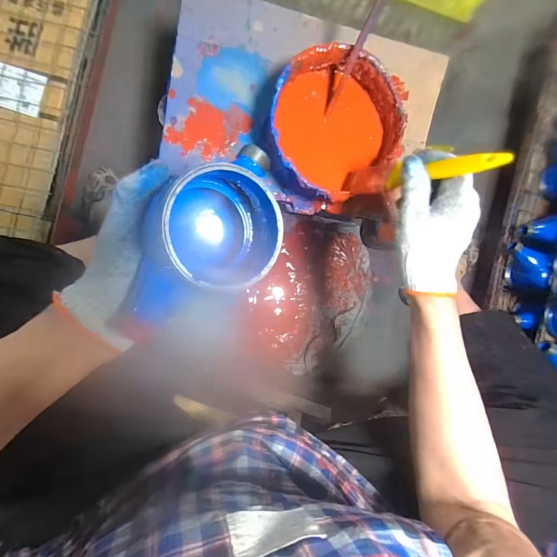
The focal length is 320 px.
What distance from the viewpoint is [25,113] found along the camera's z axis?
517 mm

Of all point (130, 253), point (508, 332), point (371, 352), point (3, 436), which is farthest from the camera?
point (371, 352)

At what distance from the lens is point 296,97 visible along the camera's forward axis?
18.69 inches

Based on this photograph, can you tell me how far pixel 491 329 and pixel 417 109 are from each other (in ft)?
1.200

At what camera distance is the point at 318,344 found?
2.294 feet

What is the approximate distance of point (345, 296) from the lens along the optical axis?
0.711 meters

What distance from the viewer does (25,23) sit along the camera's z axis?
1.694ft

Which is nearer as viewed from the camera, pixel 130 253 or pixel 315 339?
pixel 130 253

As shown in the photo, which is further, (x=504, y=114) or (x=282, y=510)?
(x=504, y=114)

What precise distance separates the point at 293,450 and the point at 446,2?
0.989 m

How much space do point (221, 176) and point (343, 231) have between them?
0.540 m

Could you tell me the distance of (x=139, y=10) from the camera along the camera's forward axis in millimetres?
670

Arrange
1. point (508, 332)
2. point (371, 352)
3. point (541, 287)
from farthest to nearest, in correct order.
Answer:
point (371, 352) → point (541, 287) → point (508, 332)

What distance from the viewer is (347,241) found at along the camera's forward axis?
706 millimetres

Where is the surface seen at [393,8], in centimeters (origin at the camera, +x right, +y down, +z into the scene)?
(26.8, -62.8, 74.4)

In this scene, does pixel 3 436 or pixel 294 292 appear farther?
pixel 294 292

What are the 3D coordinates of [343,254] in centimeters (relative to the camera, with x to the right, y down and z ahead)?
(14.4, -5.3, 71.2)

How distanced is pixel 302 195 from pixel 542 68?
0.669 m

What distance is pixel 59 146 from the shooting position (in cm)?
52.6

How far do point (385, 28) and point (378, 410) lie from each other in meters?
0.876

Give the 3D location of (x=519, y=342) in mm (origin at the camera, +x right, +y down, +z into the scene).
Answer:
(370, 97, 490)

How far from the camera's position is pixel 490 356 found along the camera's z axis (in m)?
0.491

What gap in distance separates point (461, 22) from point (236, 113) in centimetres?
69.9
